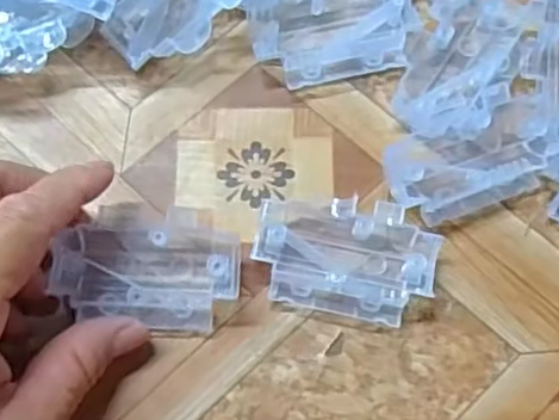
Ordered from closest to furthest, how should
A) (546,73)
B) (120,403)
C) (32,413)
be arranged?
(32,413)
(120,403)
(546,73)

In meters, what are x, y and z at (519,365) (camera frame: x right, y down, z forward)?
(0.090, 0.058, 0.280)

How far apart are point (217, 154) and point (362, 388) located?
0.108 metres

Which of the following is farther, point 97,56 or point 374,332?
point 97,56

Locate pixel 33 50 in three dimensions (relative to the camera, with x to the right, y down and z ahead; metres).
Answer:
(-0.097, -0.063, 0.292)

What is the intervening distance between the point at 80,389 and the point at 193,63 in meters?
0.141

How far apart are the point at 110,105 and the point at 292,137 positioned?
76 mm

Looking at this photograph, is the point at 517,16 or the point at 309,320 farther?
the point at 517,16

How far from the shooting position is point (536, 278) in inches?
11.45

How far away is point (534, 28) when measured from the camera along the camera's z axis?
31.2cm

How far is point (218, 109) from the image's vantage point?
305 mm

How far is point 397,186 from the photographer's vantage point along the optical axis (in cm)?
28.2

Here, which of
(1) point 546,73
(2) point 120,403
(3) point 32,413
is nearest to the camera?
(3) point 32,413

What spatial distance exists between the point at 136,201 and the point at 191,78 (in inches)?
2.29

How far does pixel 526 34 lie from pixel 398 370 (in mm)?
149

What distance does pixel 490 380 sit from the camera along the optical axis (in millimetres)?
279

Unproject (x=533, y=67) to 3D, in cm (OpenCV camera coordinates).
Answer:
(10.5, -5.9, 30.9)

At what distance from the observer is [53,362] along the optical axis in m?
0.247

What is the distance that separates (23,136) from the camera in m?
0.300

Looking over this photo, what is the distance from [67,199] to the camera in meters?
0.248

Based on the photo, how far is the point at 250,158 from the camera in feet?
0.989

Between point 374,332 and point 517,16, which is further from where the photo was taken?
point 517,16

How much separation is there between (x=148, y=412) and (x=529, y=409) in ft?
0.463
